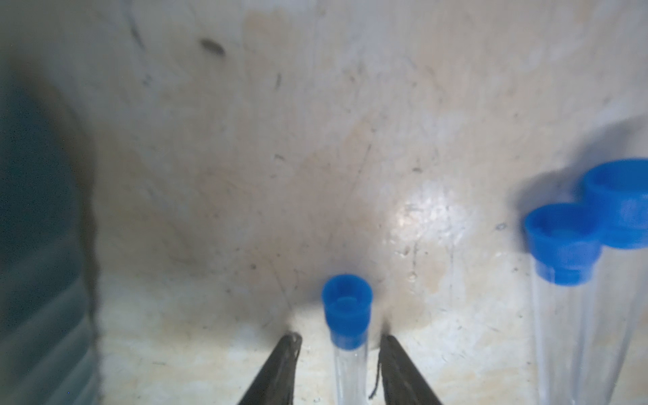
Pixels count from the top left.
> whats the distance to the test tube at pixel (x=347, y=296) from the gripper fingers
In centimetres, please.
3.1 centimetres
